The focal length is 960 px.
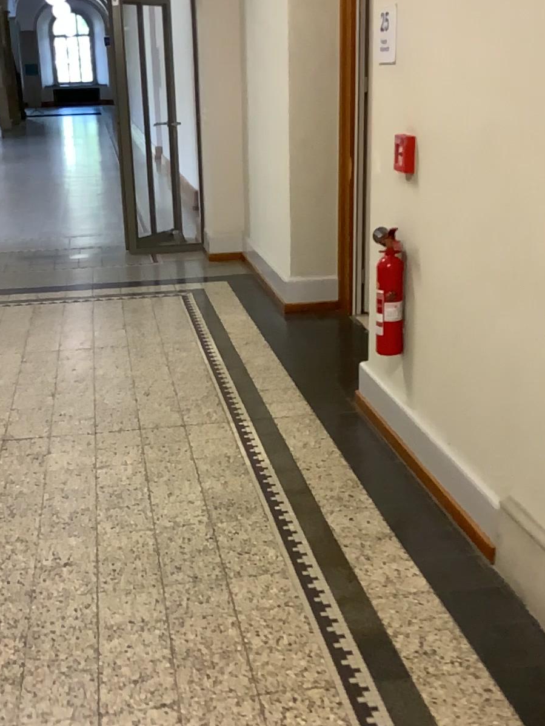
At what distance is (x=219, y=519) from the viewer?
11.3 feet

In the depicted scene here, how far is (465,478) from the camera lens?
3.35m

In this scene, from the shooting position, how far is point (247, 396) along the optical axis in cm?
465

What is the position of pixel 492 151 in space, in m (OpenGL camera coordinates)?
(0.66, 0.63, -2.95)

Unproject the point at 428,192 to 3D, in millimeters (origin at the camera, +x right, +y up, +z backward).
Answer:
(568, 620, -3557)

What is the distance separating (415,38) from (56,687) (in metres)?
2.56

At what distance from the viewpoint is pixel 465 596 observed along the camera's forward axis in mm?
2873

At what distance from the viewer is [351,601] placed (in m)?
2.87

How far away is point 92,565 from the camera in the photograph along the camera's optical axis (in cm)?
311

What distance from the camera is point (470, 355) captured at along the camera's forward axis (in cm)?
325

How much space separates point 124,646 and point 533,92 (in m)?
1.88

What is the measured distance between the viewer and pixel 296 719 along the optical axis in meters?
2.35

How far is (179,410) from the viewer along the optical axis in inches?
176

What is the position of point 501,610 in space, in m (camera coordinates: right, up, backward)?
(0.66, -0.72, -2.80)

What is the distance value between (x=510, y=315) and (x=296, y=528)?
1.05 meters
